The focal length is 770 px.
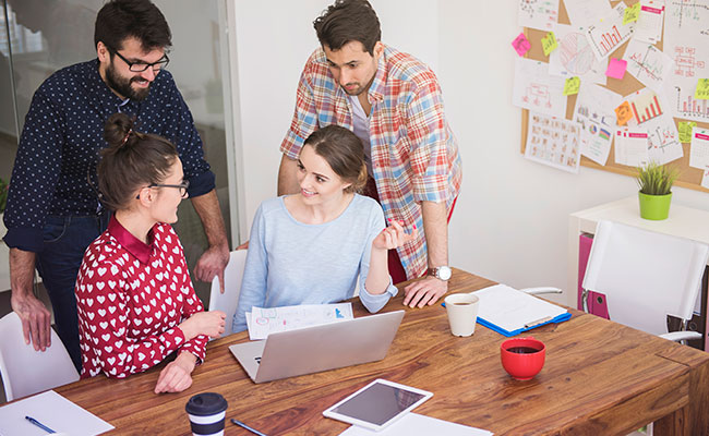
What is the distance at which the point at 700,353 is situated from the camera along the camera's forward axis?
6.14 ft

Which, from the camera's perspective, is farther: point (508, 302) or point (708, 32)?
point (708, 32)

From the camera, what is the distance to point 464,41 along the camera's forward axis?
3.97 m

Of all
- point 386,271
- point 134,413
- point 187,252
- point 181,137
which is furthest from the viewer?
point 187,252

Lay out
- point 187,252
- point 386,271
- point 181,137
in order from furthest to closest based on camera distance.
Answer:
1. point 187,252
2. point 181,137
3. point 386,271

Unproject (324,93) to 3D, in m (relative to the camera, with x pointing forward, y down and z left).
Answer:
(2.65, -0.43, 0.10)

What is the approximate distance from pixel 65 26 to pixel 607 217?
237 cm

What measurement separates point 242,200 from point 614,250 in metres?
1.87

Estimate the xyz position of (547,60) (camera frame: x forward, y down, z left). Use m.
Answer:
(3.55, -0.72, -0.88)

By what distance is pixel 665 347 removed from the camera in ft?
6.26

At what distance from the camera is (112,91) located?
237cm

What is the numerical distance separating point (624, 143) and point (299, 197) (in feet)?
5.39

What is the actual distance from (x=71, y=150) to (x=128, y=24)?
44 centimetres

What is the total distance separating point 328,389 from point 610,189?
2099 mm

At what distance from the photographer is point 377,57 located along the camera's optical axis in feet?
8.03

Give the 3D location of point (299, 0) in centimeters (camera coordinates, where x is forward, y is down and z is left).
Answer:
(360, -101, 26)

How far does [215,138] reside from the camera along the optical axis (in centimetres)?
368

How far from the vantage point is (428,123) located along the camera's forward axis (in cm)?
244

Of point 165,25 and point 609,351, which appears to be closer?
point 609,351

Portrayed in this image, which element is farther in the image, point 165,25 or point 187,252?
point 187,252

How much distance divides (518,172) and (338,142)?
1.81 metres

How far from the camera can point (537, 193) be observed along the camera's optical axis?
3738 mm

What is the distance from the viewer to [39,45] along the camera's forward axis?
3266 millimetres
